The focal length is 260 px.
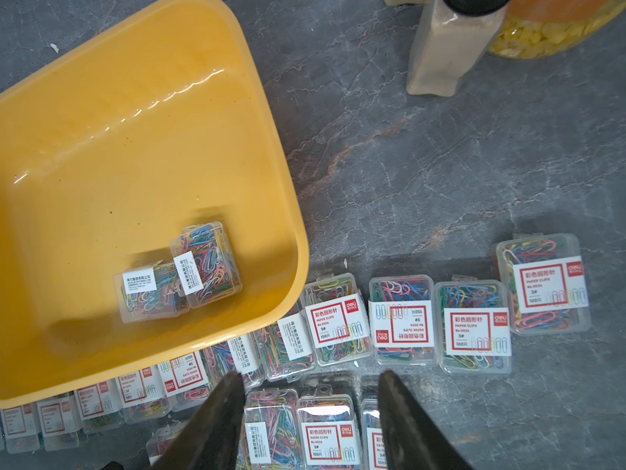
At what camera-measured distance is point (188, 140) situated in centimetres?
27.1

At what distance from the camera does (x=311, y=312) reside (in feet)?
0.762

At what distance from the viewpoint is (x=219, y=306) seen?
0.846 ft

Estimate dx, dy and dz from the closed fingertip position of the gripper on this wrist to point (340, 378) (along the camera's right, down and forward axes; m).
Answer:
(0.027, 0.079, 0.160)

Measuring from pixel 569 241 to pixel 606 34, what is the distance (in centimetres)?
16.0

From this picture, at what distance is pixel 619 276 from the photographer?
0.214m

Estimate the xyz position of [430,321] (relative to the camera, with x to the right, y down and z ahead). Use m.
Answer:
(0.095, 0.065, 0.214)

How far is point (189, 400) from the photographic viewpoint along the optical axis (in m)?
0.260

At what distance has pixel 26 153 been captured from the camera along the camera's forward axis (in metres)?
0.288

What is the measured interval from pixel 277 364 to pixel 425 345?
0.425 feet

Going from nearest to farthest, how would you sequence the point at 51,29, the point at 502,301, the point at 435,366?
the point at 502,301, the point at 435,366, the point at 51,29

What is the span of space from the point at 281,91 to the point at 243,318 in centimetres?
20.2

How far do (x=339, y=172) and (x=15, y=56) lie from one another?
0.421 meters

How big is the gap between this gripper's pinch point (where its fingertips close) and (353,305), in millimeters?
135

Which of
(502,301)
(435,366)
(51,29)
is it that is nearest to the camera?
(502,301)

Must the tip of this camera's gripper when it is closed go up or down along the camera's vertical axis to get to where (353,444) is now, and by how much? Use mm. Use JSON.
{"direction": "down", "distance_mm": 118}

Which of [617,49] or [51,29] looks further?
[51,29]

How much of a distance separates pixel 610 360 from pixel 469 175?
17.9cm

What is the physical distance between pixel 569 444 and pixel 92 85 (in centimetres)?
51.2

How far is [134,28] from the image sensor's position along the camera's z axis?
0.682ft

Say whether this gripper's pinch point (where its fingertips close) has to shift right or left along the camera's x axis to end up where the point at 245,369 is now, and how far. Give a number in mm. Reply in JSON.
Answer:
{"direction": "left", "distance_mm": 63}

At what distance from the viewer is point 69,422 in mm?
279

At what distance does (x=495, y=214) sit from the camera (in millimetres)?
229

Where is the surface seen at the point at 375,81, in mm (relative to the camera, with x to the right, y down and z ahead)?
(58, -133, 245)

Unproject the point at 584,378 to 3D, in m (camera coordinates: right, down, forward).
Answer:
(0.225, 0.110, 0.220)

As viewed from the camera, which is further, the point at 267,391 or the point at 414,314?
the point at 267,391
